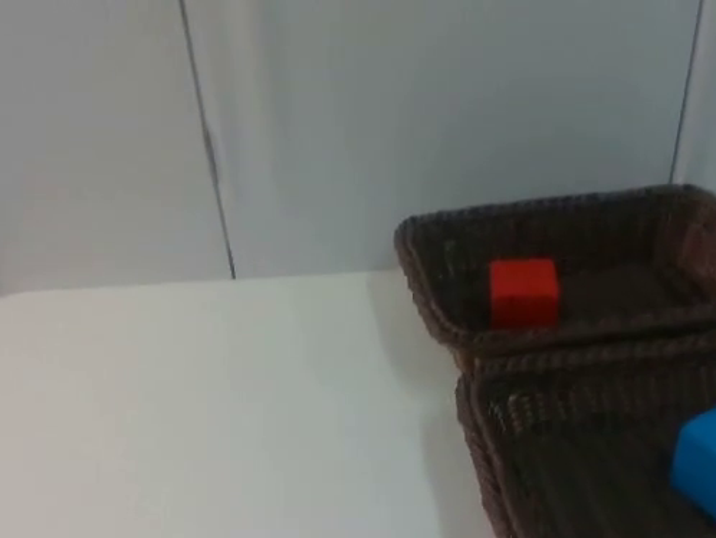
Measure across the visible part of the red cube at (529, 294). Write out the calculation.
Physical size ≈ 5.1 cm
Opposite edges: (490, 294), (558, 294)
Size in the image = 558 - 490 = 68 px
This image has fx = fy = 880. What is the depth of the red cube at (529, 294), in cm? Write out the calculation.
Distance from the camera = focal length × physical size / size in the image = 880 × 5.1 / 68 = 66.0 cm
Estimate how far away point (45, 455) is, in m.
0.619
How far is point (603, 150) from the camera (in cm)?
76.7
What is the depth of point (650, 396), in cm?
62.2
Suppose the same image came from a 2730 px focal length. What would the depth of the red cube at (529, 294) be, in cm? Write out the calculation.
Distance from the camera = focal length × physical size / size in the image = 2730 × 5.1 / 68 = 204.7 cm
